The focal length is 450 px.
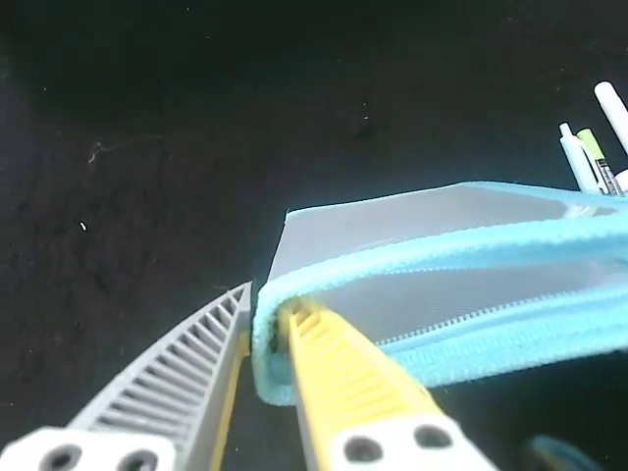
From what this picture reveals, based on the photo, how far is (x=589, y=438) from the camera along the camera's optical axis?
0.247 m

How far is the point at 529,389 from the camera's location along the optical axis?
256mm

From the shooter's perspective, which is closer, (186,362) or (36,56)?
(186,362)

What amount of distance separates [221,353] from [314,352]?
0.022 metres

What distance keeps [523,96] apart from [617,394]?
21.2 cm

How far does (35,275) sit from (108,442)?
12.13 inches

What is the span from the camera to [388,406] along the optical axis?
8.4 cm

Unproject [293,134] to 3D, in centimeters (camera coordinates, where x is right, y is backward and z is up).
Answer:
(-0.7, -34.7, 7.4)

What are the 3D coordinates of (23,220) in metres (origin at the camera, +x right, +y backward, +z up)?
(-0.218, -0.348, 0.007)

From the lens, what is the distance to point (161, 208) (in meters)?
0.338

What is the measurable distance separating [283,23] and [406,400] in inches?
14.44

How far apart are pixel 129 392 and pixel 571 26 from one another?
408 mm

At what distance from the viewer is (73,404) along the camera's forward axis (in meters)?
0.297

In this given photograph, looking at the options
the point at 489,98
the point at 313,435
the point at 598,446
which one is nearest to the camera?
the point at 313,435

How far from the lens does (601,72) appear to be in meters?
0.337

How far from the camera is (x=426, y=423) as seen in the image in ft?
0.257

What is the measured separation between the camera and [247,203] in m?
0.332

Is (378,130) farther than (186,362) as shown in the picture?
Yes

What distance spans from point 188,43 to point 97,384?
0.281m

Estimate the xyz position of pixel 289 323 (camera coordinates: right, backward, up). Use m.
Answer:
(-0.004, -0.117, -0.025)

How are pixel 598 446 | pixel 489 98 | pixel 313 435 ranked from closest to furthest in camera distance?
1. pixel 313 435
2. pixel 598 446
3. pixel 489 98

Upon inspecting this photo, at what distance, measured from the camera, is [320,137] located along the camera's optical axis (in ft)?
1.128

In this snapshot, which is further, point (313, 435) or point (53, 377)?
point (53, 377)
